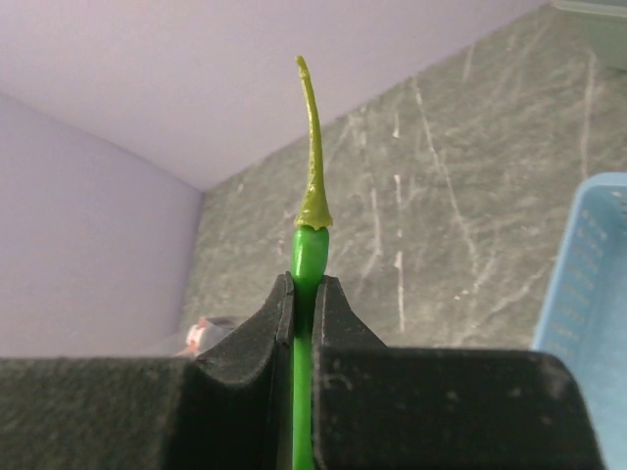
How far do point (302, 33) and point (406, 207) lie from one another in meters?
0.278

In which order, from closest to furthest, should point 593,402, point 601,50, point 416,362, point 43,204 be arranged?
point 416,362, point 593,402, point 601,50, point 43,204

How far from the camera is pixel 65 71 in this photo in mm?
688

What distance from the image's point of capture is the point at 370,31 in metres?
0.566

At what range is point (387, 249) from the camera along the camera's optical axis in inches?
21.01

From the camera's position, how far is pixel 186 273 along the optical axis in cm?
89.2

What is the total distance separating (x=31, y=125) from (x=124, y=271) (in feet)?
0.983

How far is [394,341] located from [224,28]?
47.0 cm

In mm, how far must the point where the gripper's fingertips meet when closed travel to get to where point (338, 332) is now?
58

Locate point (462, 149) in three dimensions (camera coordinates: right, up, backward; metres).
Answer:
(0.180, 0.103, -0.505)

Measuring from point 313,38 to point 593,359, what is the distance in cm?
50.5

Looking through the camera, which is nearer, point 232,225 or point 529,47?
point 529,47

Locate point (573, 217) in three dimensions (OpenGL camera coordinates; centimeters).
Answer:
(19.4, 1.3, -30.8)

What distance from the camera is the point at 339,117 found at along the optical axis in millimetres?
704

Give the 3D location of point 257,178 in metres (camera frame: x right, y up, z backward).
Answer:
(-0.107, 0.108, -0.819)

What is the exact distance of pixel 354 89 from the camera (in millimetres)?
658

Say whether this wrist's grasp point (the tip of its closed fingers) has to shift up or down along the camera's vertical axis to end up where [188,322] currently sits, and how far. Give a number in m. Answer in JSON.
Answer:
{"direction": "down", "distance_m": 0.147}

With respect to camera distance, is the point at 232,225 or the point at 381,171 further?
the point at 232,225

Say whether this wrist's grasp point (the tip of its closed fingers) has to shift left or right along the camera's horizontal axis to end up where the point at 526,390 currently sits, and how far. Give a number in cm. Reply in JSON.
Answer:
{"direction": "right", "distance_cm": 1.6}

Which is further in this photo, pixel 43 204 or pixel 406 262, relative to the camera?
pixel 43 204

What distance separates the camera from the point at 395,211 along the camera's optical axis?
0.546m

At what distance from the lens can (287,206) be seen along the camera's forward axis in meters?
0.717

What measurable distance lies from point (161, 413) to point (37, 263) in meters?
0.803

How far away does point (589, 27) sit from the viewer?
362 mm

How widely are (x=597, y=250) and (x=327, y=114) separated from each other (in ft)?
1.572

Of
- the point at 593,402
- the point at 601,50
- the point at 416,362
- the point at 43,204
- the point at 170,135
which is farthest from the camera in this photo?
the point at 170,135

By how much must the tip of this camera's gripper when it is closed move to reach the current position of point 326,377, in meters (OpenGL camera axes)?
(0.001, 0.007, 0.117)
